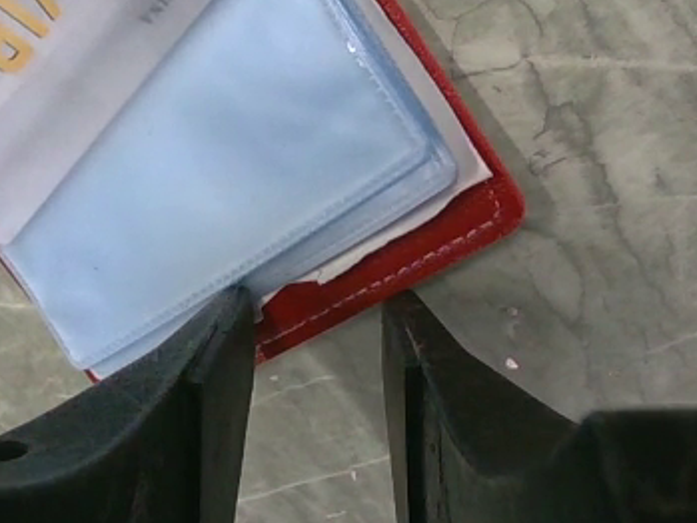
### Between point x=94, y=220 and point x=650, y=202, which is nearer the lens?
point x=650, y=202

### What distance separates point x=118, y=64 from the camera (centimetres)? Roughly is fine.
13

### Tell me the distance between point x=446, y=284 and point x=94, y=220. I need it in centimetres. Roughly is fine.
7

### I need the actual distance from point x=226, y=450 to point x=224, y=306, not the on-screen one. I need it in centimetres. Roughly is fine.
3

